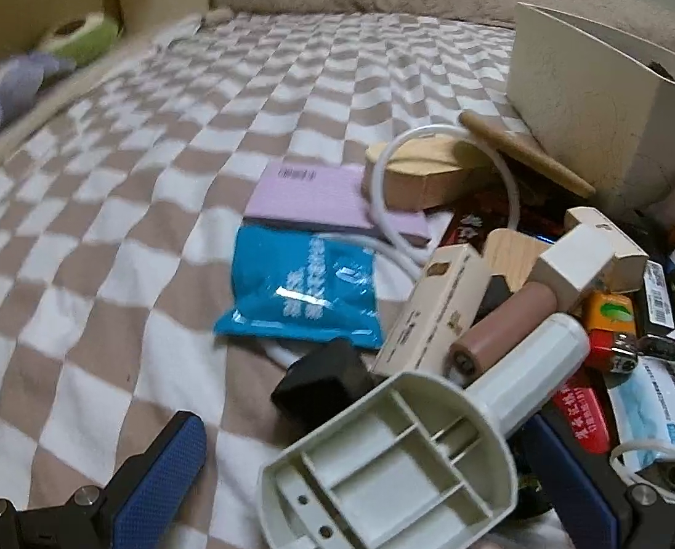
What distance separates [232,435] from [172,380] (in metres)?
0.03

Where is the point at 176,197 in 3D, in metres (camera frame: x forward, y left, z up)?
(0.208, 0.096, 0.047)

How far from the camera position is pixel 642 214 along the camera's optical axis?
17.0 cm

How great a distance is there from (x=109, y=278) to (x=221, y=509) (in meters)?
0.12

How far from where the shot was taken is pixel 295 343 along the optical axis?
0.14m

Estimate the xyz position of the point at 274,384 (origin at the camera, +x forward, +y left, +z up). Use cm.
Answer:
(12.9, 2.3, -3.9)

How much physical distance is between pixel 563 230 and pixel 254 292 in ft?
0.54

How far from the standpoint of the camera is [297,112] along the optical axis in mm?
306

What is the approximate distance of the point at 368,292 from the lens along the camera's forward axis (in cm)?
15.6

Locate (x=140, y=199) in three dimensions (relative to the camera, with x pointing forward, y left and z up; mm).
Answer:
(209, 122, 48)

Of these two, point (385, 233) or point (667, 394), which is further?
point (385, 233)

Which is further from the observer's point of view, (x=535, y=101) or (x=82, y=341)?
(x=535, y=101)

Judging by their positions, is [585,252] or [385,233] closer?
[585,252]

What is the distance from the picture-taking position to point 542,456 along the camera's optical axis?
84mm

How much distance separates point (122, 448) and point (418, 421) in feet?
0.33

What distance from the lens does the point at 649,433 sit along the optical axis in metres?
0.08

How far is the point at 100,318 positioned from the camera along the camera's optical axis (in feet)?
0.48

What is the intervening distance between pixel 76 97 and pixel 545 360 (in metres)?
0.58

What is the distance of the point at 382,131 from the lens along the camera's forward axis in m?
0.28

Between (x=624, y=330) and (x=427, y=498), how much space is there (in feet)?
0.33

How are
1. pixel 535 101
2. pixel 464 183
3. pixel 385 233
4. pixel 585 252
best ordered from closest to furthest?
pixel 585 252
pixel 385 233
pixel 464 183
pixel 535 101

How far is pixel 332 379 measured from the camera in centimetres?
10.2

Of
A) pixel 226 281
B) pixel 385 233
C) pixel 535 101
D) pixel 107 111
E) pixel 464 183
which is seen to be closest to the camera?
pixel 226 281
